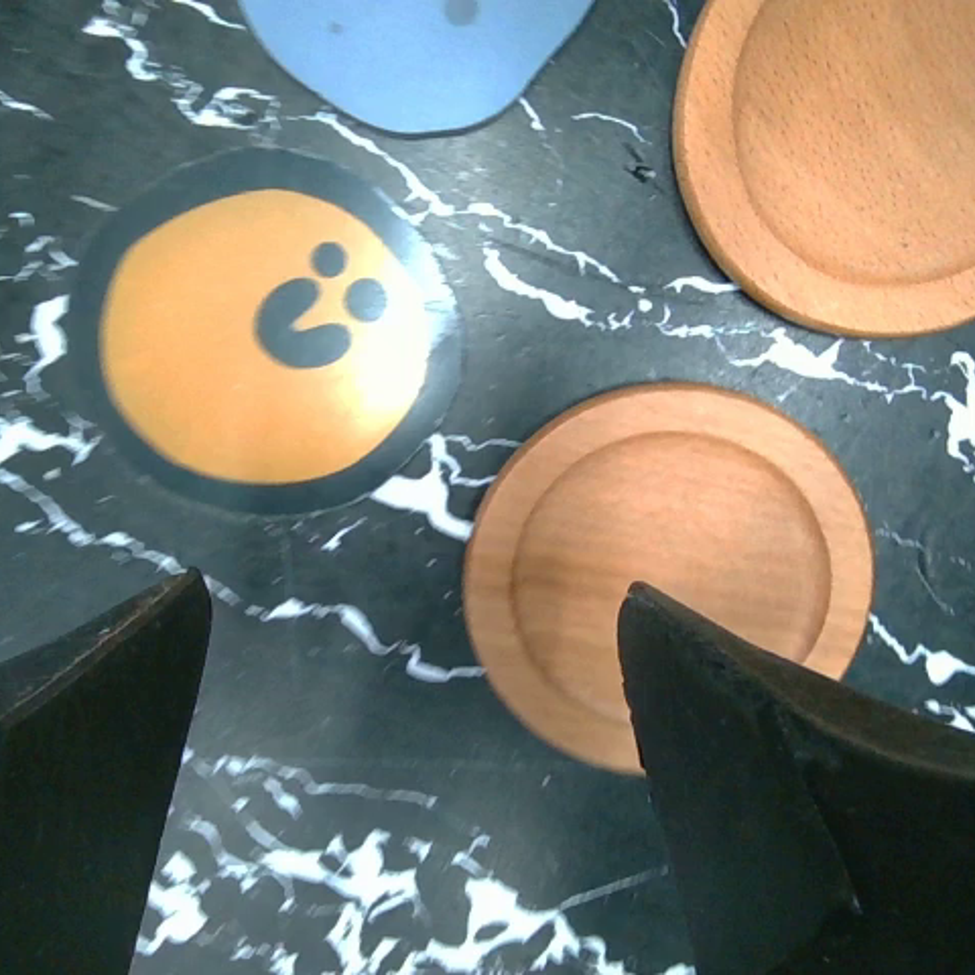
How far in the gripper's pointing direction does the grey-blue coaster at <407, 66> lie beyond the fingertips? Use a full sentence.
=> The axial distance from the jaws to the grey-blue coaster at <407, 66> is 0.096 m.
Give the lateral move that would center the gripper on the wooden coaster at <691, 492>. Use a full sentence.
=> The lateral move that lines the hand up with the wooden coaster at <691, 492> is 0.061 m right.
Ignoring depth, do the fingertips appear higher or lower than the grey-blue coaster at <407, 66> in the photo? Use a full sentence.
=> In the photo, the fingertips appear lower than the grey-blue coaster at <407, 66>.
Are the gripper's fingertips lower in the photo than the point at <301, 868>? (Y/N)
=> N.
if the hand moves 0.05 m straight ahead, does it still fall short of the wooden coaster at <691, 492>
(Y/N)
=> N
